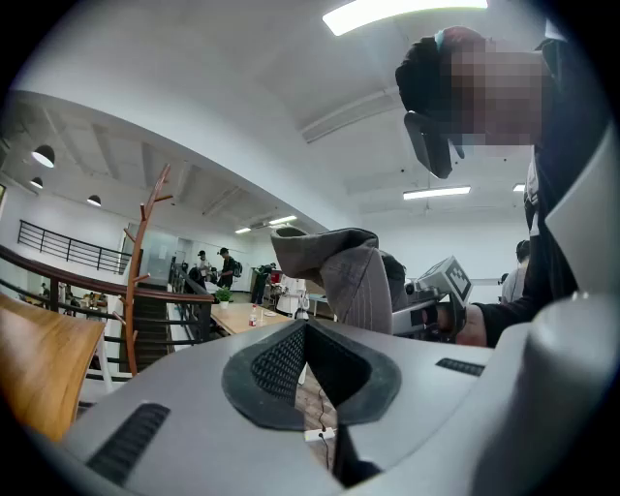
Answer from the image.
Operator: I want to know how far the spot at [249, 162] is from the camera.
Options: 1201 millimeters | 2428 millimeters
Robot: 1201 millimeters
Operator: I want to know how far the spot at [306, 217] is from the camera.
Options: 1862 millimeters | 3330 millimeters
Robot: 1862 millimeters
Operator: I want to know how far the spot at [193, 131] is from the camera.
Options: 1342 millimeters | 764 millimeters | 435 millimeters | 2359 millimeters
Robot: 764 millimeters
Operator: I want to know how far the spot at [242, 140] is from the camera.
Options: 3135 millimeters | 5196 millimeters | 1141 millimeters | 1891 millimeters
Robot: 1141 millimeters
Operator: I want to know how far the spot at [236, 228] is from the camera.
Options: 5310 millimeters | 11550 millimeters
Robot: 5310 millimeters
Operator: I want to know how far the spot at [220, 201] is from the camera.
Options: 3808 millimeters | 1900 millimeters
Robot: 3808 millimeters
